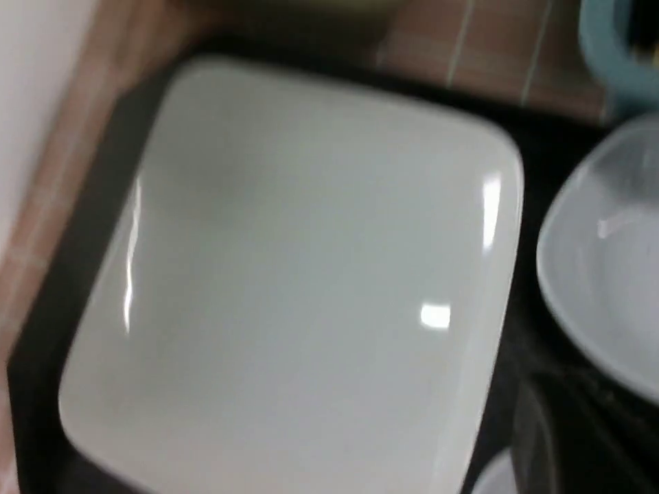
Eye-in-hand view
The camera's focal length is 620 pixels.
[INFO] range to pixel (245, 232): 16.7 inches
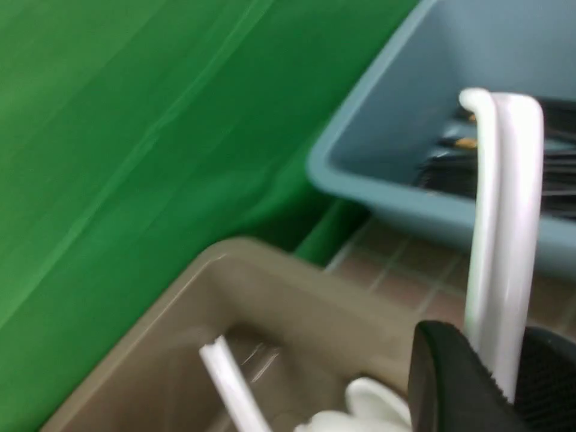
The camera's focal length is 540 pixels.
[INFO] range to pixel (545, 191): 14.7 inches
